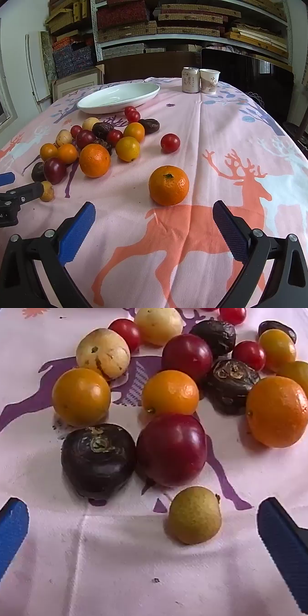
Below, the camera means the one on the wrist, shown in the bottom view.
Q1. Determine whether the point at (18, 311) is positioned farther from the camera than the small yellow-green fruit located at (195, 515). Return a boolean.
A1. True

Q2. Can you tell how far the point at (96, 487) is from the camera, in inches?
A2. Estimated at 5.6 inches.

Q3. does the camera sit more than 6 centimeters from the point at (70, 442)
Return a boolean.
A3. True

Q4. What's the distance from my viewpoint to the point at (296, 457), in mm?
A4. The camera is 180 millimeters from the point at (296, 457).

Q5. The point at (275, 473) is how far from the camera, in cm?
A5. Looks like 17.2 centimeters.

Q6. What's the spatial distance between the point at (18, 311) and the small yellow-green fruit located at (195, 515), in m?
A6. The distance is about 0.284 meters.

